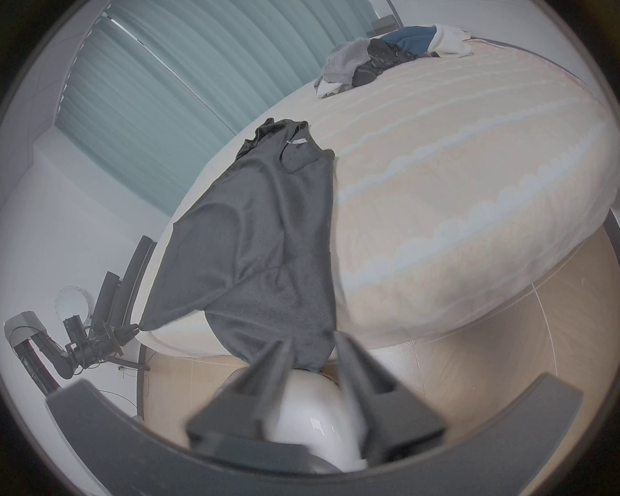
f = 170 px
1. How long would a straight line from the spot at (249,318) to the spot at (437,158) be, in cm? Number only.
21.4
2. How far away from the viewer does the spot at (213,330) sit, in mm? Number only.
165
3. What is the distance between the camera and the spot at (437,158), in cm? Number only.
11.0
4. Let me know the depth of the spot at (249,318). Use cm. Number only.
13.8
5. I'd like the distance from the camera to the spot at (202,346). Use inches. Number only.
9.8
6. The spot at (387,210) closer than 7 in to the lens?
yes
